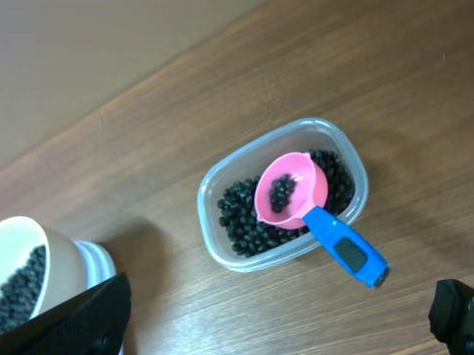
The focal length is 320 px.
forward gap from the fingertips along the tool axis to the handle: 113 millimetres
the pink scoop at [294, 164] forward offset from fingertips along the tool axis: 228 millimetres
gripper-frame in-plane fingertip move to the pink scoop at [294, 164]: 7 millimetres to the right; 52 millimetres down
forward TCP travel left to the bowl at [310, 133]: 234 millimetres
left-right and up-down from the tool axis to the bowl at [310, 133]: 23 millimetres to the right; 21 millimetres down
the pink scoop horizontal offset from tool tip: 7 millimetres to the right
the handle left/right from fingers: 48 millimetres to the right
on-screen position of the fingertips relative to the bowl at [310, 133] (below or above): below
